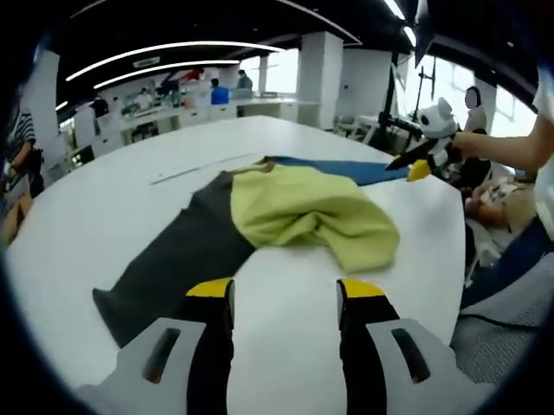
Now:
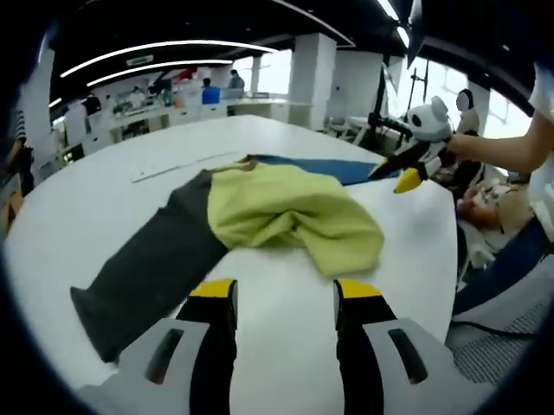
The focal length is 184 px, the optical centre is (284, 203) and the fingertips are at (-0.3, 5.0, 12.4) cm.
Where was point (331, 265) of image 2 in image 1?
[352, 262]
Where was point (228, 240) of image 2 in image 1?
[254, 240]
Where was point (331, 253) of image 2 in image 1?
[351, 251]
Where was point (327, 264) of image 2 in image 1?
[348, 262]
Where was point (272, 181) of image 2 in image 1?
[296, 183]
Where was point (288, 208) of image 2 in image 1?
[312, 209]
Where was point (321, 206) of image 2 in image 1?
[342, 207]
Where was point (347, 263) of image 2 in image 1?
[366, 260]
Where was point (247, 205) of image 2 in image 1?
[272, 206]
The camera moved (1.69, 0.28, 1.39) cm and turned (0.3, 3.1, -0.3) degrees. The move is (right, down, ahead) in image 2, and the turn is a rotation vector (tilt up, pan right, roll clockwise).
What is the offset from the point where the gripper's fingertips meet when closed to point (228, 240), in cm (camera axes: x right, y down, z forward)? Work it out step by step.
Same point in image 1: (254, 240)
Lens distortion: too large to triangulate
Depth ~ 20.2 cm
Right of the camera ~ -6.5 cm
Down from the camera ~ 4.3 cm
From the fingertips = (right, down, depth) - fingertips = (-6.5, 4.3, 20.2) - (-0.3, 5.0, 12.4) = (-6.2, -0.7, 7.8) cm
Would closing now pinch that exact spot? no
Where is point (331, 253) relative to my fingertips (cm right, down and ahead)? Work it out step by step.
Same point in image 1: (351, 251)
Lens distortion: small
Corrected for the turn = (351, 251) rotated by (-0.3, -3.1, 0.3) degrees = (340, 251)
Disparity in x = 340 - 331 = 9 px, too small to triangulate
Depth ~ 19.0 cm
Right of the camera ~ 5.1 cm
Down from the camera ~ 5.5 cm
From the fingertips = (right, down, depth) - fingertips = (5.1, 5.5, 19.0) - (-0.3, 5.0, 12.4) = (5.4, 0.5, 6.6) cm
Would closing now pinch that exact spot? no
